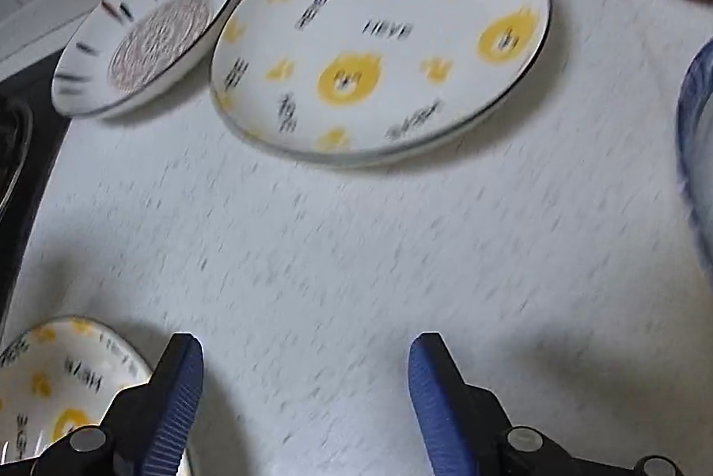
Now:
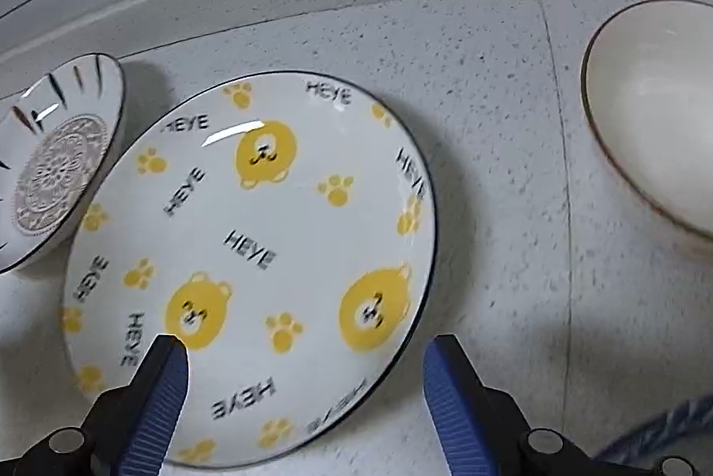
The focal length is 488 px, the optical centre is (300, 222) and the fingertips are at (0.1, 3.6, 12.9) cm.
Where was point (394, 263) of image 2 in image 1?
[514, 9]
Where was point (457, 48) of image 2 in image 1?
out of view
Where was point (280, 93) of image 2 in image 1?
out of view
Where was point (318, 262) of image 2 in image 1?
[449, 25]
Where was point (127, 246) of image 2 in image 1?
[264, 53]
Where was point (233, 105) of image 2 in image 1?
out of view
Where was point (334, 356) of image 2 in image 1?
[481, 72]
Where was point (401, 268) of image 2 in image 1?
[521, 10]
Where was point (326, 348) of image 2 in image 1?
[474, 70]
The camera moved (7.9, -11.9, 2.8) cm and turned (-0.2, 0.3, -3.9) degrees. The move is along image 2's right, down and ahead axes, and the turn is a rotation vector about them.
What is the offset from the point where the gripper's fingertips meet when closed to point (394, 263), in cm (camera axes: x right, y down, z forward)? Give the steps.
Match in image 1: (514, 9)
Lens distortion: too large to triangulate
Estimated depth ≈ 18.8 cm
Right of the camera = (x - centre x) · depth / focal length = (394 - 300) · 18.8 / 488 = 3.6 cm
Down from the camera = (y - centre y) · depth / focal length = (263 - 222) · 18.8 / 488 = 1.6 cm
From the fingertips = (right, down, depth) - fingertips = (3.6, 1.6, 18.8) - (0.1, 3.6, 12.9) = (3.5, -2.0, 5.9) cm
Would closing now pinch that exact spot? no
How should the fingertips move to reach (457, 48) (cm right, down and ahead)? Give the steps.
Match in image 1: out of view, so can't triangulate
Estimated depth ≈ 24.9 cm
Right of the camera ≈ 8.7 cm
Down from the camera ≈ -9.7 cm
From the fingertips = (right, down, depth) - fingertips = (8.7, -9.7, 24.9) - (0.1, 3.6, 12.9) = (8.6, -13.3, 12.0) cm
Would closing now pinch that exact spot? no
